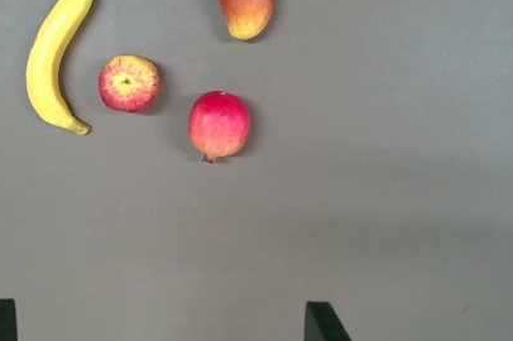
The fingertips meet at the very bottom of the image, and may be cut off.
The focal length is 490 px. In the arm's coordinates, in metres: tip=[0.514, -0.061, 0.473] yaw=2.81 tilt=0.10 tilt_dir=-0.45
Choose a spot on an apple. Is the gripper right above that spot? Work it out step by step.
Apple: at (129, 76)
Spot straight below the gripper: (219, 160)
Error right in the picture ≈ -0.101 m
Error up in the picture ≈ 0.108 m
Picture right, in the arm's axes = (cos(yaw), sin(yaw)) = (cos(2.81), sin(2.81)) = (-0.946, 0.326)
Picture up, in the arm's axes = (-sin(yaw), cos(yaw)) = (-0.326, -0.946)
Move = error right * picture right + error up * picture up = -0.101 * (-0.946, 0.326) + 0.108 * (-0.326, -0.946) = (0.060, -0.135) m
New position = tip + move = (0.514, -0.061) + (0.060, -0.135) = (0.574, -0.196) m
Distance to move = sqrt(0.060^2 + (-0.135)^2) = 0.148 m
Lined up (within 0.02 m)? 0.148 >= 0.02, so no
